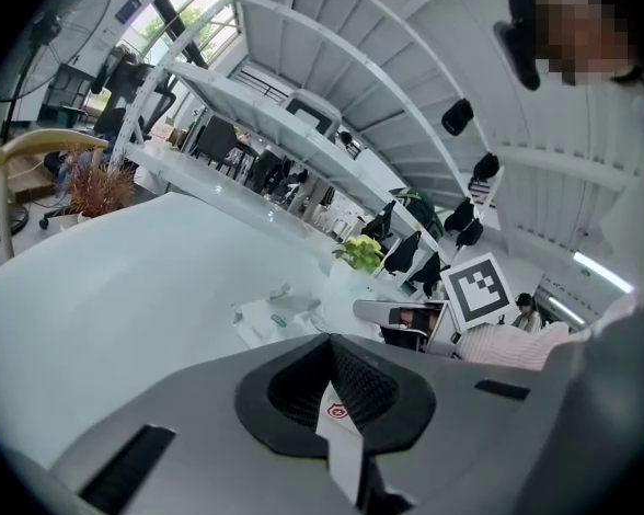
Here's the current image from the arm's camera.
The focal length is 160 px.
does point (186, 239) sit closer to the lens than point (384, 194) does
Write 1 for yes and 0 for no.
1
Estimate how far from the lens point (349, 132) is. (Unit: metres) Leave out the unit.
1.031
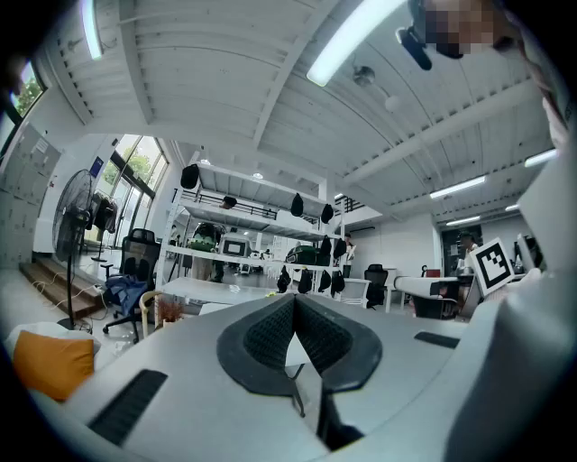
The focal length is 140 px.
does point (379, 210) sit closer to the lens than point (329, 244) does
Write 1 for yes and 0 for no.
0
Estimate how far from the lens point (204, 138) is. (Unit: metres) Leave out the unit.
1.663
